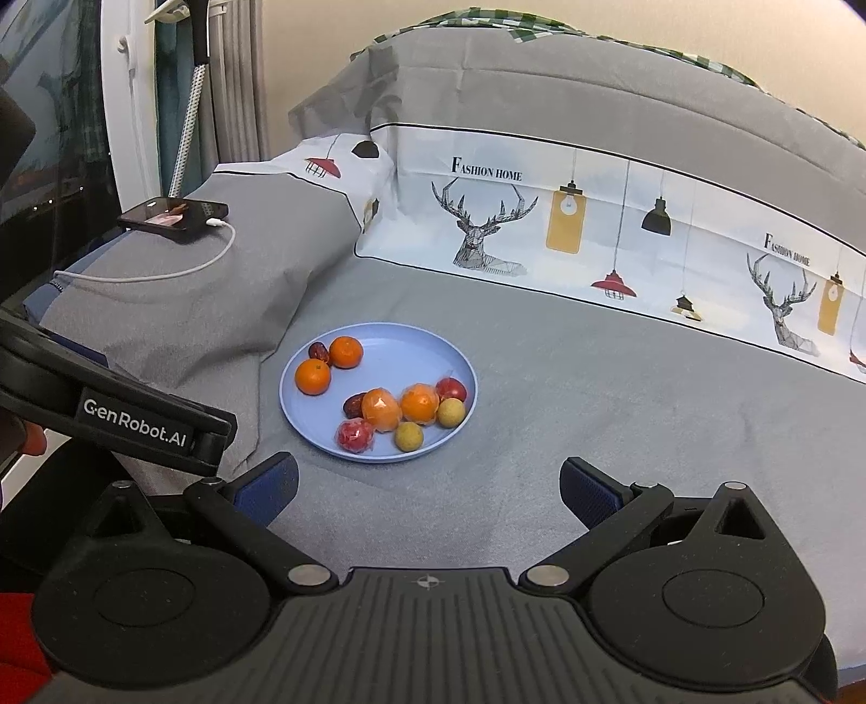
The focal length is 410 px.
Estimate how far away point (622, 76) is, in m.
0.513
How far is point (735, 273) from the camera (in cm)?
57.6
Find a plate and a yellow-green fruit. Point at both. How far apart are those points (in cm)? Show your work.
Plate: pixel (401, 355), depth ≈ 45.3 cm
Yellow-green fruit: pixel (407, 436), depth ≈ 34.8 cm
Offset across the image ≈ 7.3 cm
Depth offset = 45.3 - 34.8 = 10.5 cm
Straight-line distance = √(offset across the image² + depth offset²) = √(7.3² + 10.5²) = 12.8 cm
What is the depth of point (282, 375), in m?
0.386
